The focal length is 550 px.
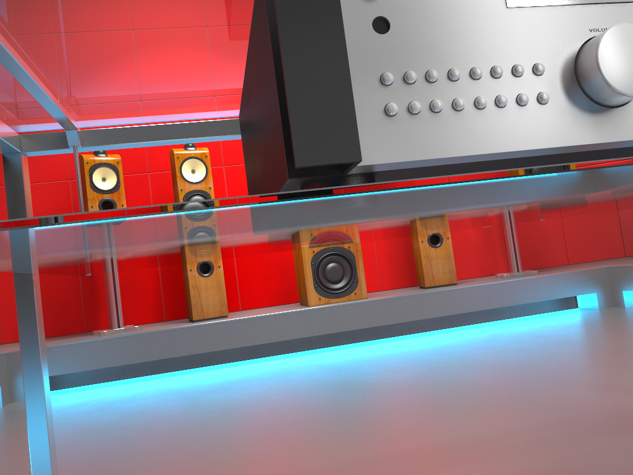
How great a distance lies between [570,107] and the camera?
349 millimetres

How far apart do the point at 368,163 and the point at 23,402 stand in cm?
289

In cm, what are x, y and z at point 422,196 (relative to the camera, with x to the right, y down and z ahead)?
(6, -2, 33)

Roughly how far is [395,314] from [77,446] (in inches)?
72.2

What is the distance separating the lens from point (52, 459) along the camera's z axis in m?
0.72

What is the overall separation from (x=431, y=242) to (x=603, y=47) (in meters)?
3.40

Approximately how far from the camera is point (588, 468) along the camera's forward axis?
41.4 inches

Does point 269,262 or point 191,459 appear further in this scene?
point 269,262

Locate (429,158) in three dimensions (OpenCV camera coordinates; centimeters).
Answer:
(7, -5, 33)

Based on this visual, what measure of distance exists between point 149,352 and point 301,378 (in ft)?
3.05

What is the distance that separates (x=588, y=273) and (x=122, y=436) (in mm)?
2801

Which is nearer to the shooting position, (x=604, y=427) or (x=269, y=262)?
(x=604, y=427)

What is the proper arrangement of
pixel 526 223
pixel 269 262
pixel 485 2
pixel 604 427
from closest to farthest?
pixel 485 2 < pixel 604 427 < pixel 269 262 < pixel 526 223

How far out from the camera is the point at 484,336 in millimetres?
2855

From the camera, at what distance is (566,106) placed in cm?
35

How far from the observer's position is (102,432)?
72.6 inches

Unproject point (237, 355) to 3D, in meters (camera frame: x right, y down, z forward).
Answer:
(-0.45, 0.67, 3.11)

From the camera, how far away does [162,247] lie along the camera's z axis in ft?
1.51

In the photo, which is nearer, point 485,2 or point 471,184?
point 471,184

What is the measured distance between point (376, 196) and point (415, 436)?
3.97 feet

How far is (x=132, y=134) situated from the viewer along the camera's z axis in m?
0.77

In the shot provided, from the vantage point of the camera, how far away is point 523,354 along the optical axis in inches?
88.0

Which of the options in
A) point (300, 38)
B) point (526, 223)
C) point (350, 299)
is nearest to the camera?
point (300, 38)
